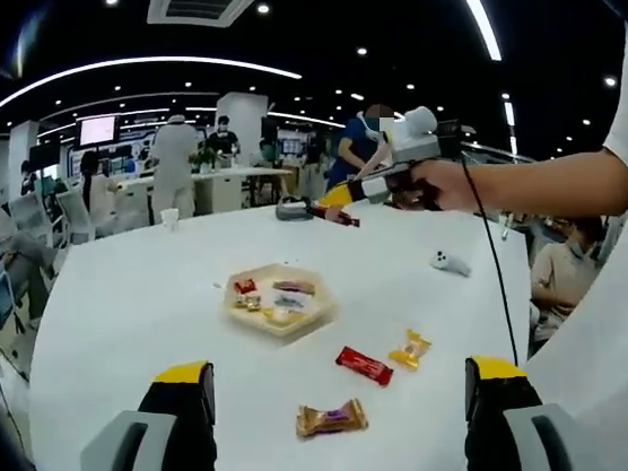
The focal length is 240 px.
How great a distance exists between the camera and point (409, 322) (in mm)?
410

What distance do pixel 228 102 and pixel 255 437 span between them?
244.35 inches

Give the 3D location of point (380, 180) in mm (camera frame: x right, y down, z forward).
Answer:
(84, -73, 296)

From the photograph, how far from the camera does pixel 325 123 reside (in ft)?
18.322

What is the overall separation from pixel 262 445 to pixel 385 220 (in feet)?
3.471

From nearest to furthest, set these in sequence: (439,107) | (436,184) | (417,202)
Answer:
(436,184), (417,202), (439,107)

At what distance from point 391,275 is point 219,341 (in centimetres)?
44.5

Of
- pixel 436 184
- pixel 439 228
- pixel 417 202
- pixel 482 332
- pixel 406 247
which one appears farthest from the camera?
pixel 439 228

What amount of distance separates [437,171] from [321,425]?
344mm

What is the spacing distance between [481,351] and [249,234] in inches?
29.51

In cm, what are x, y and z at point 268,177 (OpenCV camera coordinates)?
(-79.7, -99.6, 401.2)

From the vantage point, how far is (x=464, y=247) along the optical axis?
841mm

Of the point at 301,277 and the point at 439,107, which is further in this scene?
the point at 439,107

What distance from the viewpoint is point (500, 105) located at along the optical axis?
10.353 ft

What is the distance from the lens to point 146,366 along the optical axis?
25.3 cm

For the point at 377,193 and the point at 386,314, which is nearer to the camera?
the point at 377,193

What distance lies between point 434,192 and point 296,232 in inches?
23.95

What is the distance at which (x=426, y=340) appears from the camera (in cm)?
34.3

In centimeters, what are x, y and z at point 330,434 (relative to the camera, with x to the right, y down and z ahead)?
(1.3, 22.6, 20.4)

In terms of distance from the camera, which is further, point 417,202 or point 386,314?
point 386,314

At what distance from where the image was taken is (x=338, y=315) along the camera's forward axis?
0.428 metres

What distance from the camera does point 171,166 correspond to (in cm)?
185.0

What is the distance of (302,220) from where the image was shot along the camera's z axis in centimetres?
100.2
